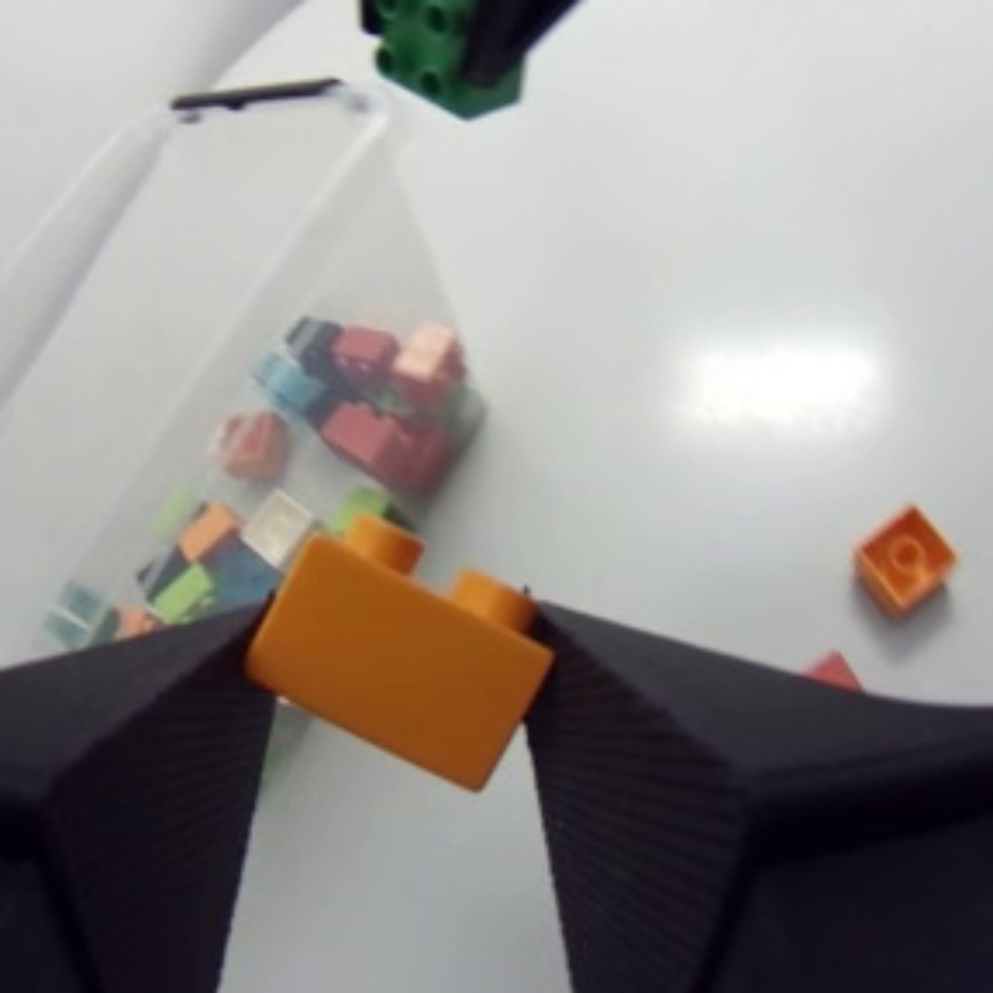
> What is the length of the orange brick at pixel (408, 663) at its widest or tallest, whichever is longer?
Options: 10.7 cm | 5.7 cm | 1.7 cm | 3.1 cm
3.1 cm
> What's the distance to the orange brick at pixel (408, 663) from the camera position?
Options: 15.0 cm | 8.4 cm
8.4 cm
